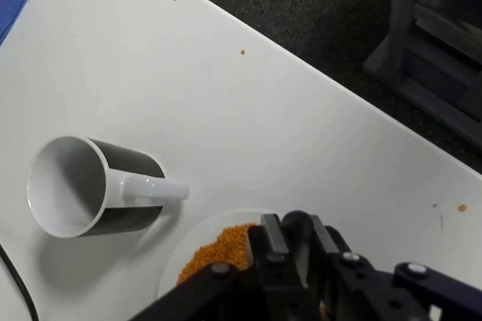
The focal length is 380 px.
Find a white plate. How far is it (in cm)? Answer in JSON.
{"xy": [201, 235], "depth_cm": 37.1}
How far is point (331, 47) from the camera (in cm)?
121.5
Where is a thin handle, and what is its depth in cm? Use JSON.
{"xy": [142, 187], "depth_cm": 31.2}
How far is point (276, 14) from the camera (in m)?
1.286
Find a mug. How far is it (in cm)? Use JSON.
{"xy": [77, 192], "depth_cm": 38.1}
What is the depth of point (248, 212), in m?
0.353
